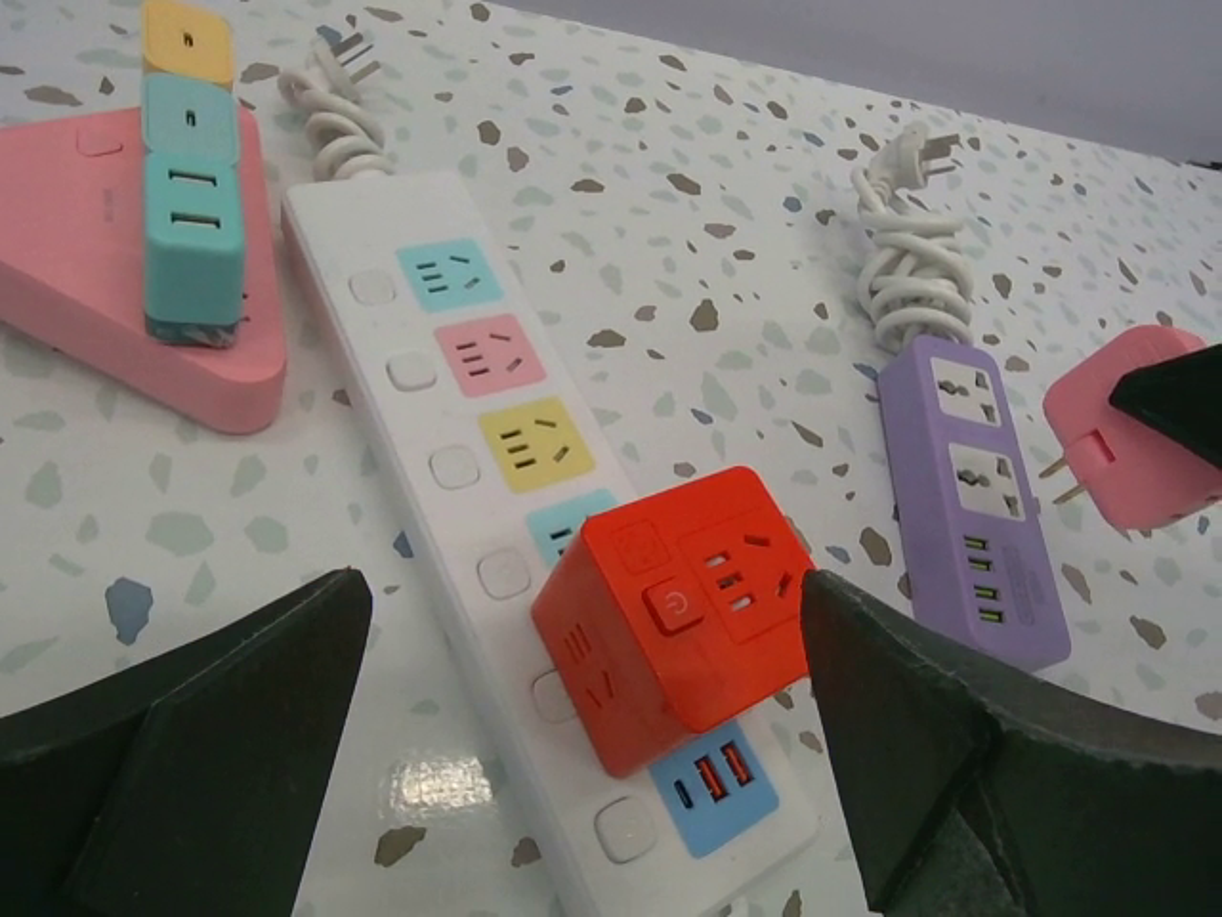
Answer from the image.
Operator: Supposing the image were spun a quarter turn four times, would the pink triangular socket block seen at (69, 176) lie to the right or left of the long white power strip seen at (493, 453)?
Robot: Left
Operator: If the pink triangular socket block seen at (69, 176) were knocked straight sideways toward the farther of the photo's left and right edges, which edge would it head for, right or left?
Robot: Right
Operator: If the long white power strip seen at (493, 453) tows the purple power strip seen at (982, 581) behind it, which way is the pair heading in the image, left or right?
Robot: Left
Operator: If the camera image were flipped horizontally, on which side of the teal adapter seen at (193, 195) would the red cube adapter seen at (669, 606) appear, right or left?
Robot: Left
Operator: From which side of the photo should a sideways-moving cover start so that the teal adapter seen at (193, 195) stays visible longer than the red cube adapter seen at (669, 606), right or left?
Robot: Right
Operator: Does the purple power strip seen at (982, 581) fall inside the right half of the frame?
Robot: Yes
